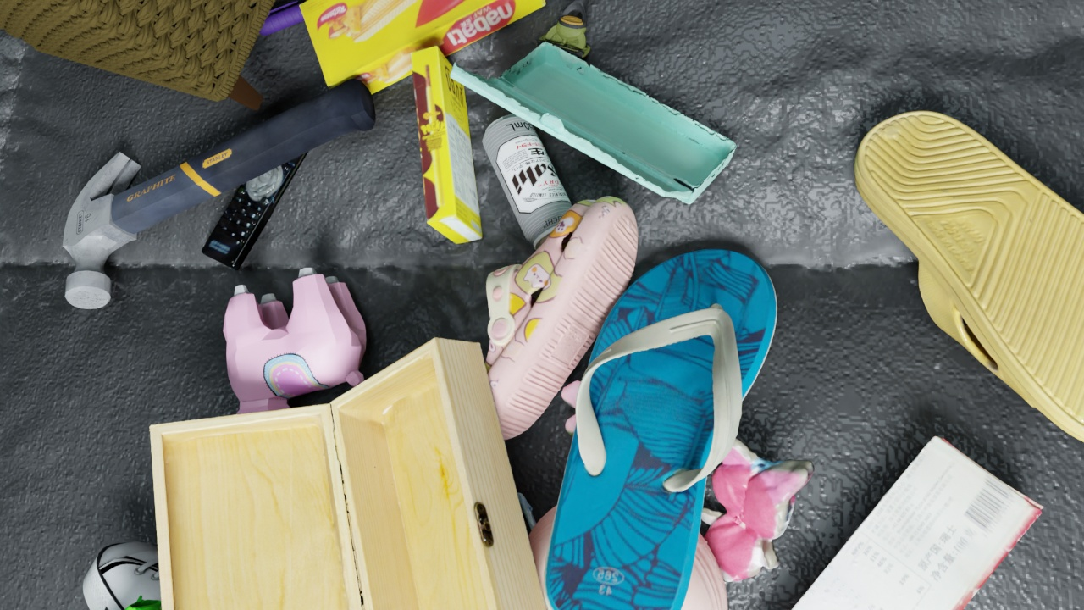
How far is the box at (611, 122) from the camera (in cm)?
58.0
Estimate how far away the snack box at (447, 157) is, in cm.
63.1
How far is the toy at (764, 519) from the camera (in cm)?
52.7
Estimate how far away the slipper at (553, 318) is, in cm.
57.4
